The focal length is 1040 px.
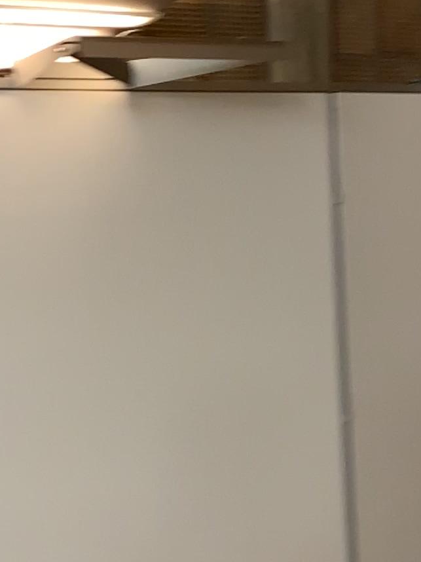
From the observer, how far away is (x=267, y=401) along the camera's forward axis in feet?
9.12

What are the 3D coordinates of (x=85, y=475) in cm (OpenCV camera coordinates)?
(-30, 47, 252)

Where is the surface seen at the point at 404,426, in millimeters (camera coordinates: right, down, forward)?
(567, 423, 3077)

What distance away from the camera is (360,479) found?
2.96 m

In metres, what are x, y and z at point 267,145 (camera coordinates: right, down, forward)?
(0.15, -0.36, 2.75)

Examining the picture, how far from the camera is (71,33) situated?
8.55 feet

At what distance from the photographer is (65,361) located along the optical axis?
2.47 meters

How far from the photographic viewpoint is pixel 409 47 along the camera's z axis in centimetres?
344

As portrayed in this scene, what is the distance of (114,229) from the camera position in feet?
8.28

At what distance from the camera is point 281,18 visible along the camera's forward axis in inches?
119

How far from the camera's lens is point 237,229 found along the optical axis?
271 centimetres

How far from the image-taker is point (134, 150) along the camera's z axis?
254cm
